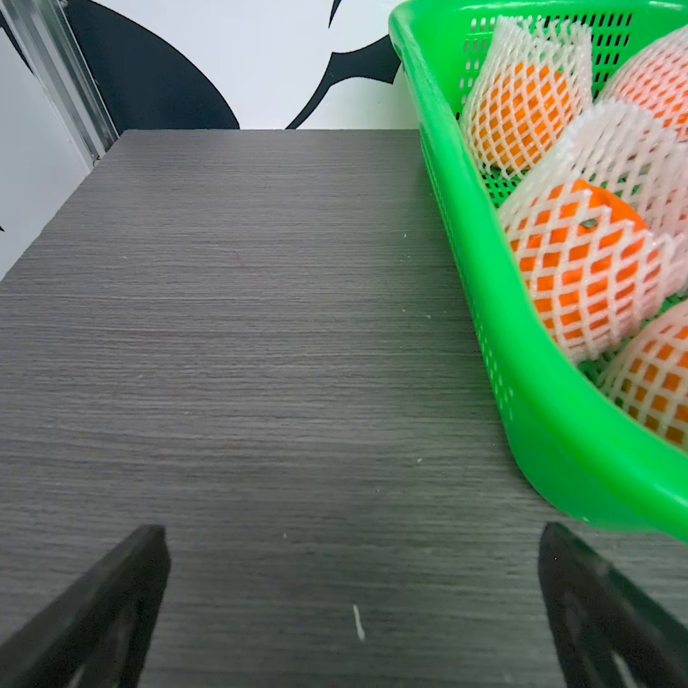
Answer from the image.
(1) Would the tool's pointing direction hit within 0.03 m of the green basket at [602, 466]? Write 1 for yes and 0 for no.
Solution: 0
